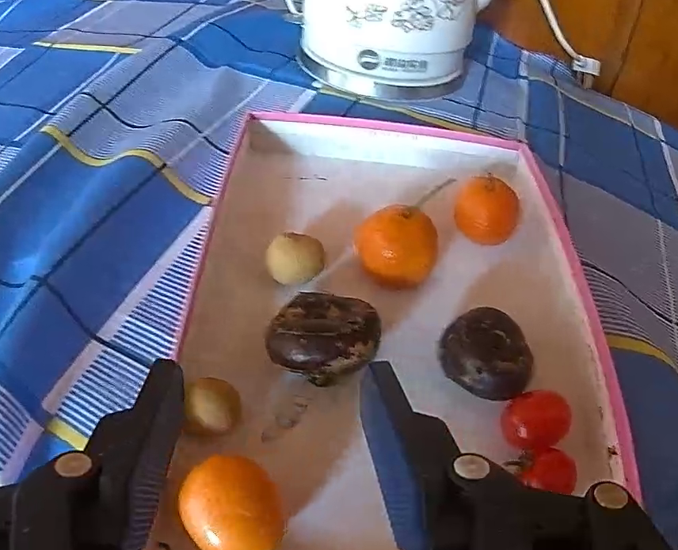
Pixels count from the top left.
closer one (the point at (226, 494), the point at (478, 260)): point at (226, 494)
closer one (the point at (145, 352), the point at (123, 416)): point at (123, 416)
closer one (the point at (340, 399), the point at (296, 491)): point at (296, 491)
